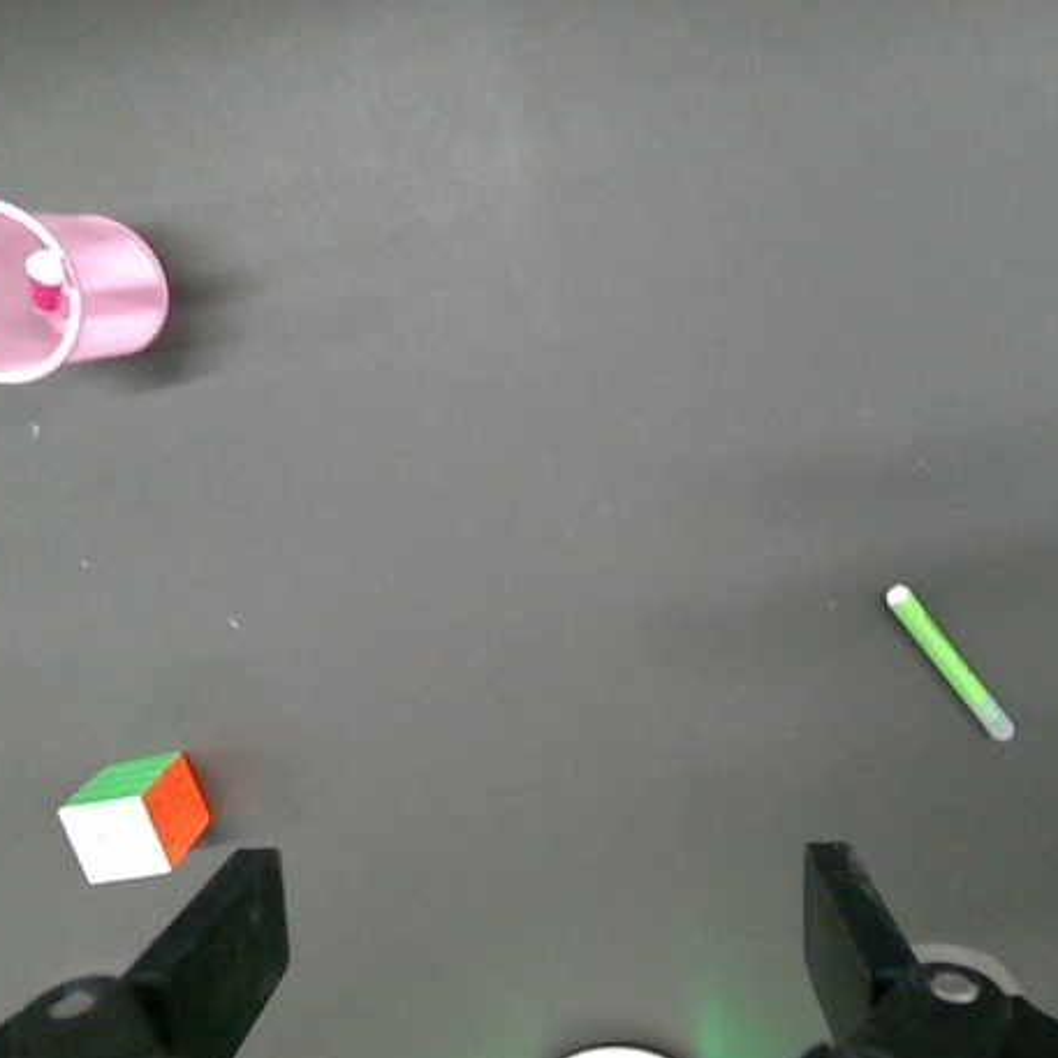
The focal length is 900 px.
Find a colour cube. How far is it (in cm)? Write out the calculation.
Pixel: (137, 816)
Opposite edges: (115, 765), (158, 873)
Size in the image = sqrt((158 - 115)^2 + (873 - 765)^2) = 116 px
Physical size ≈ 8.2 cm
Distance from the camera = focal length * physical size / size in the image = 900 * 8.2 / 116 = 63.6 cm
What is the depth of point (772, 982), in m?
0.68
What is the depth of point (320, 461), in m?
0.57
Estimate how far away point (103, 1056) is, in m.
0.09
